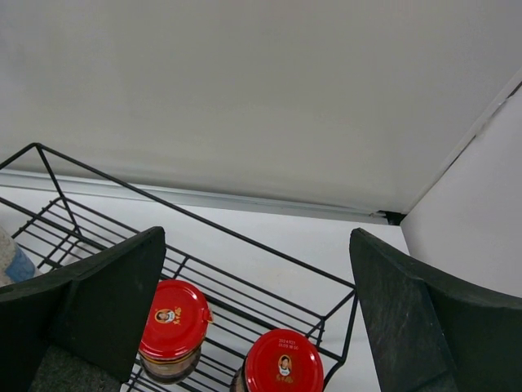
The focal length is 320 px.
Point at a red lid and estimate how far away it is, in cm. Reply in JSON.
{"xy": [283, 361], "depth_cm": 26.6}
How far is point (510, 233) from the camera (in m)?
0.489
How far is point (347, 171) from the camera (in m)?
0.658
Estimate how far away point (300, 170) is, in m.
0.657
